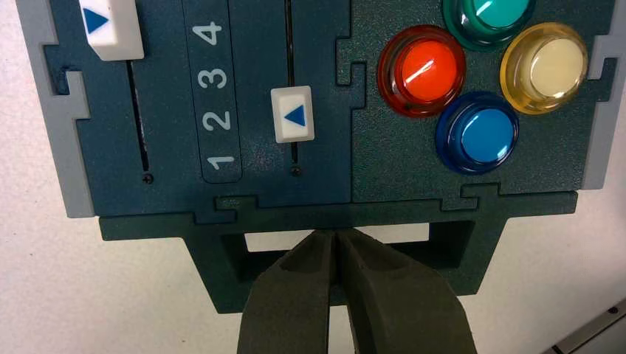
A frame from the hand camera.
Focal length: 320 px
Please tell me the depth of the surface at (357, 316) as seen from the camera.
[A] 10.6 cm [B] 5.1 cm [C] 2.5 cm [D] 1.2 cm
A
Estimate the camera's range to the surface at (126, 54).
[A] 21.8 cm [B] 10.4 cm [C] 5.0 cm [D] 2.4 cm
B
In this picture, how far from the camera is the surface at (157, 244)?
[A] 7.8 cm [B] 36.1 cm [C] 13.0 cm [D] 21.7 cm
D
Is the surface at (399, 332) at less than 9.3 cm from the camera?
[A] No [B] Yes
B
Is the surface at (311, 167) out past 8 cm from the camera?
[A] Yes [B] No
A
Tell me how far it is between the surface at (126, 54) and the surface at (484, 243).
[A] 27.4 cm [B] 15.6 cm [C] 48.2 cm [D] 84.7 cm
B
